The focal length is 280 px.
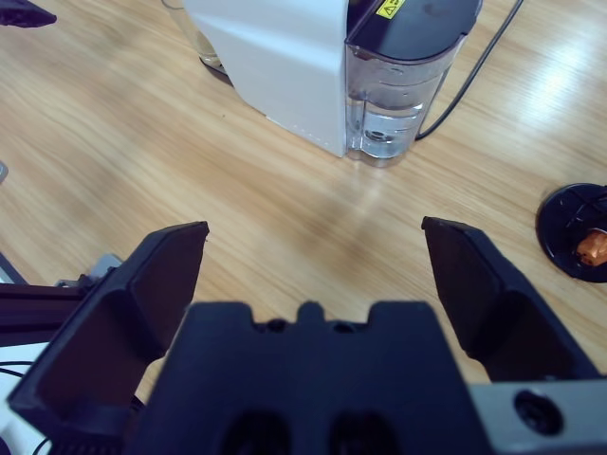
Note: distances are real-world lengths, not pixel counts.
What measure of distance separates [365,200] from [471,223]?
0.407 feet

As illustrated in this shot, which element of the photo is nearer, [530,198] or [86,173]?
[530,198]

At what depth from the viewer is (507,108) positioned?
0.348 meters

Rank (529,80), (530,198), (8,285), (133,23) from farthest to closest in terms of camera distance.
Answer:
(133,23)
(529,80)
(530,198)
(8,285)

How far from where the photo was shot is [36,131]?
44.4 cm

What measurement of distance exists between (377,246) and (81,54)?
58.9 cm

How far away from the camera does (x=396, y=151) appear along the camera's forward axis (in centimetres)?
32.2

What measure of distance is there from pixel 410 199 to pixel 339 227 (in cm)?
9.2

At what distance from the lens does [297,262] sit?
13.44 inches

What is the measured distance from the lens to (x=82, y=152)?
1.378ft

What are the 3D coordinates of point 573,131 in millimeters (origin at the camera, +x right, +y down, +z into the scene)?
(317, -131, 332)

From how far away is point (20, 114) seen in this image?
45.8 cm

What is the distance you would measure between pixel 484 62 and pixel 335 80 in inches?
10.36

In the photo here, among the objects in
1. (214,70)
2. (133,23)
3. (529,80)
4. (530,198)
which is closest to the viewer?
(530,198)

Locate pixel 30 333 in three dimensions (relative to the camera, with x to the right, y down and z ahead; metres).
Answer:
(-0.256, 0.085, 0.249)

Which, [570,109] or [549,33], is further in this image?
[549,33]

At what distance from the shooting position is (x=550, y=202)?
309mm

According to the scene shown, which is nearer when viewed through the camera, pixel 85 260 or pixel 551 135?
pixel 551 135

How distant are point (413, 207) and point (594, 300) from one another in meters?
0.212

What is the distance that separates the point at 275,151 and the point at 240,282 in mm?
178

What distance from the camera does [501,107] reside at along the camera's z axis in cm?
35.0

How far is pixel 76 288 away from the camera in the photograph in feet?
1.040

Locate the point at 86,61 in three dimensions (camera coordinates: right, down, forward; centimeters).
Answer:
(-37.8, -30.2, 46.2)
